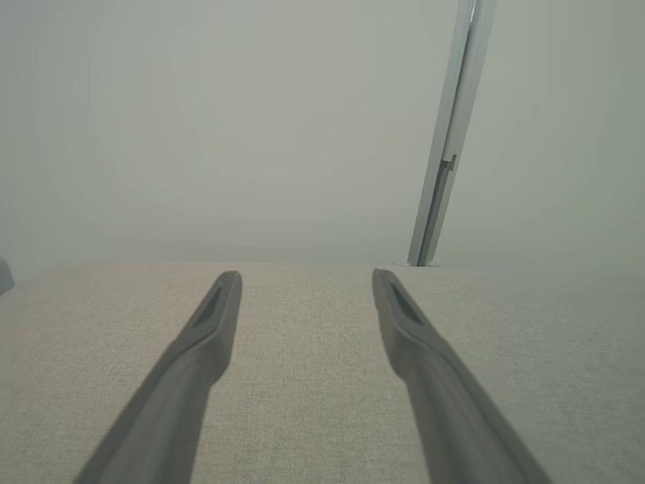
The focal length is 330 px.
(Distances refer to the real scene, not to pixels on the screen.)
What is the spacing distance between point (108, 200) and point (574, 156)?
104.1cm

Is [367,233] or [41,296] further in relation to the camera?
[367,233]

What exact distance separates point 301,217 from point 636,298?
591 mm

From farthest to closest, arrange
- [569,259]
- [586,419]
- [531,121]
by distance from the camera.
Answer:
1. [569,259]
2. [531,121]
3. [586,419]

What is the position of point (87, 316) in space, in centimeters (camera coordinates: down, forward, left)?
(7.8, 32.8, 24.7)

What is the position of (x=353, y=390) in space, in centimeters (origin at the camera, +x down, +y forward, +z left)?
(11.9, 25.6, -2.4)

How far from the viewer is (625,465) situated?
0.215 meters

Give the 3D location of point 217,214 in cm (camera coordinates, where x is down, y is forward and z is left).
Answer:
(-6.1, 71.8, 23.2)

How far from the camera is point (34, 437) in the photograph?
201 mm

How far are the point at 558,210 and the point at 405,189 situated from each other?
394mm

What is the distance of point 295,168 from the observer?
0.703 metres

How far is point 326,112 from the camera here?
0.672m

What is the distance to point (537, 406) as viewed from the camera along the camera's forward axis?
256 millimetres

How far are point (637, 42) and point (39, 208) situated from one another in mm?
1303

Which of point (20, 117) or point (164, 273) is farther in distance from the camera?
point (20, 117)

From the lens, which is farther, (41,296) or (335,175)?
(335,175)

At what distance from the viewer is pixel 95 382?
246mm

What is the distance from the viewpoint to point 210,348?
78 millimetres

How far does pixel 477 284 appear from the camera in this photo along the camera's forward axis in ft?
1.491

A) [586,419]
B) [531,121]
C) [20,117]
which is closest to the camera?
[586,419]

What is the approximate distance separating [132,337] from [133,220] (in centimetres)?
48.5

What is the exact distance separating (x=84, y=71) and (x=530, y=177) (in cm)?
95.0

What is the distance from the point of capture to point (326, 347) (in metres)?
0.300
